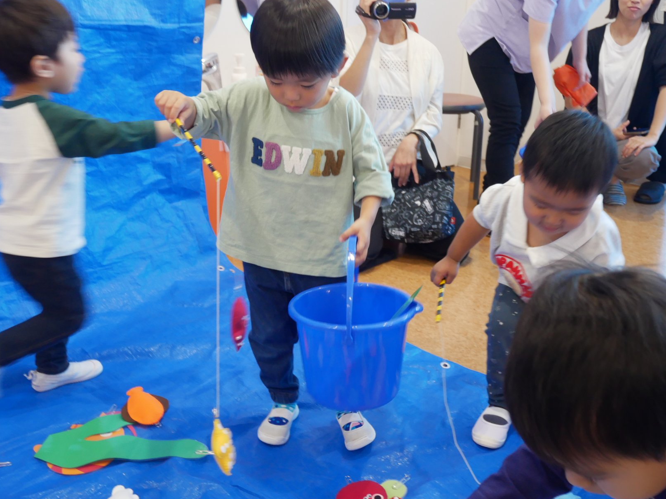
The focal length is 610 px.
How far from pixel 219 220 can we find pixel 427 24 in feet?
7.53

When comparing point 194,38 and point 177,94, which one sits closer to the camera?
point 177,94

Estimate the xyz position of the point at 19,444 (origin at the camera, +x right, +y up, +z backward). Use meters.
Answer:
(-0.63, -0.39, -1.22)

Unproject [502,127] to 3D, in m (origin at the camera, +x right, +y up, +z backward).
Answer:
(0.60, 0.44, -2.19)

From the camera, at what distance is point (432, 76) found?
2121mm

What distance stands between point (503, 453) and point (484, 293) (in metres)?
0.81

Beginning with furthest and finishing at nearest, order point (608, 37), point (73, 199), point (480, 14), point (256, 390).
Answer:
point (608, 37) → point (480, 14) → point (256, 390) → point (73, 199)

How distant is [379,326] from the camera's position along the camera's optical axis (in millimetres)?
1027

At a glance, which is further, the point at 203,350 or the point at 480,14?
the point at 480,14

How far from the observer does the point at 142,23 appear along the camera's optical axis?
71.7 inches

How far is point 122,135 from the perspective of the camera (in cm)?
112

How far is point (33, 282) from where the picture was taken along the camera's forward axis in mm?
1186

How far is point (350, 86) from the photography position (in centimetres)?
182

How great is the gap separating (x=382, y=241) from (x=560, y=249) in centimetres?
114

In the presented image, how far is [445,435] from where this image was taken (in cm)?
127

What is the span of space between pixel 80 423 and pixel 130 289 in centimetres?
62

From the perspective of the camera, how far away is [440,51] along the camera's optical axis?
3.30m

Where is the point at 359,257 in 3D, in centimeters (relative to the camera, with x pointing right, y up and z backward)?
(5, -1, -112)

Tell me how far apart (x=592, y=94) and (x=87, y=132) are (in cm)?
185

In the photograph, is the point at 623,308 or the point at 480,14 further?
the point at 480,14

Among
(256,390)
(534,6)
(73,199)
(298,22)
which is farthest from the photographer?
(534,6)

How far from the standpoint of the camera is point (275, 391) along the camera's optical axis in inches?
51.2

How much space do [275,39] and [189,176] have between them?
3.77 ft
